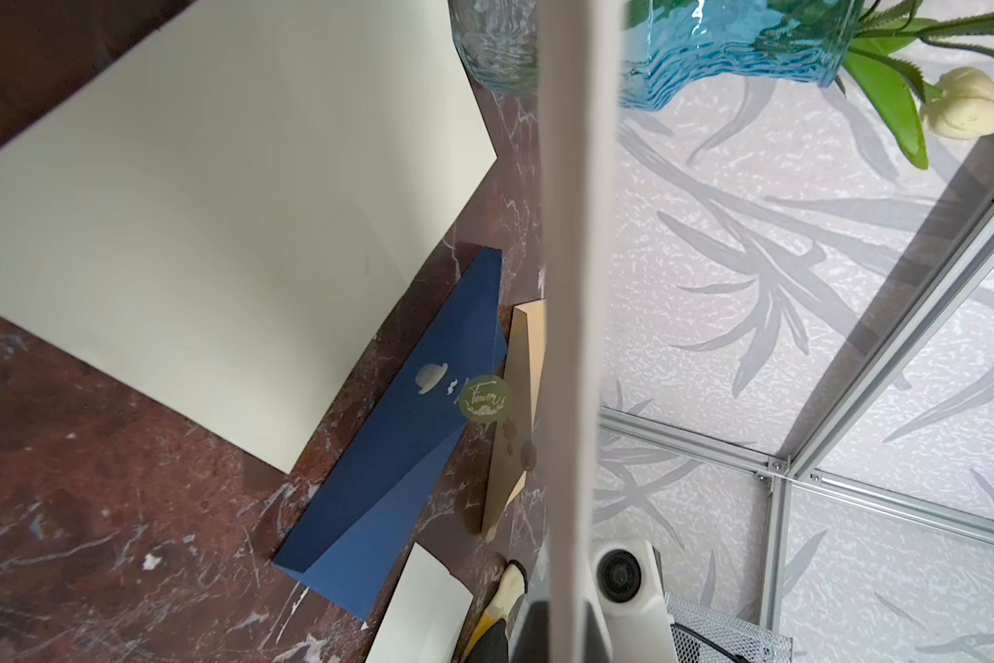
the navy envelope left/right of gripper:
Left.
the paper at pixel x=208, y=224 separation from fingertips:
0.16 m.
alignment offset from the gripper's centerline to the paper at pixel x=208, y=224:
0.12 m left, 0.05 m up.
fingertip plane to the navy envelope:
0.14 m.
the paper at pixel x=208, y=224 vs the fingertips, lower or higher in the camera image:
Higher.
